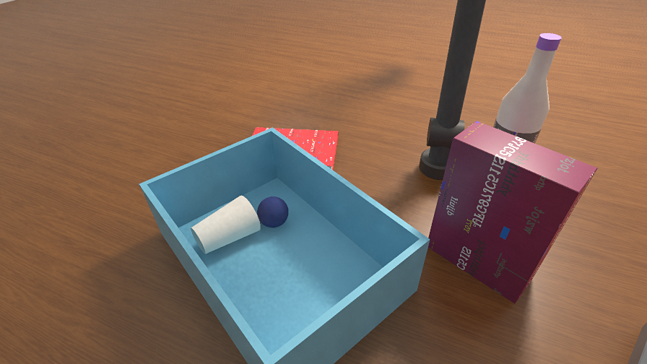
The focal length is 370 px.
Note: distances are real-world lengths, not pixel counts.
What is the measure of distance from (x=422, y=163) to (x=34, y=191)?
0.821 meters

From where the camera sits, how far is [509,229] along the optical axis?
19.43 inches

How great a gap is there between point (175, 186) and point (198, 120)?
1.298ft

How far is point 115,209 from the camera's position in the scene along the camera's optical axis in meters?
0.722

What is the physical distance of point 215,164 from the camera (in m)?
0.662

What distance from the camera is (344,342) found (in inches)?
18.72

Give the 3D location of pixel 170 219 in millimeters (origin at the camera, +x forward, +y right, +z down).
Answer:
(532, -223, 54)

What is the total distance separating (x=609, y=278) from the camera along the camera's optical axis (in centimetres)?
58.0

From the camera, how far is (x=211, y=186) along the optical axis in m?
0.680

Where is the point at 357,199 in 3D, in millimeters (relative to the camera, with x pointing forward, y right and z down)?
(574, 53, 28)

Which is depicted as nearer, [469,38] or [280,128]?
[469,38]

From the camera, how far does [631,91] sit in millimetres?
1057

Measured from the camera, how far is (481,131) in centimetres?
50.2

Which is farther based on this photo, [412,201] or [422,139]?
[422,139]

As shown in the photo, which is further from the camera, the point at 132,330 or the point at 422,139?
the point at 422,139

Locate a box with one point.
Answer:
(503, 206)

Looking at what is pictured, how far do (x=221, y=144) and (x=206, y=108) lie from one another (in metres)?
0.198

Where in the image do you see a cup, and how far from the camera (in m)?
(226,225), 0.602 m

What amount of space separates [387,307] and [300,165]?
29.4cm

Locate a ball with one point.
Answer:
[272,211]
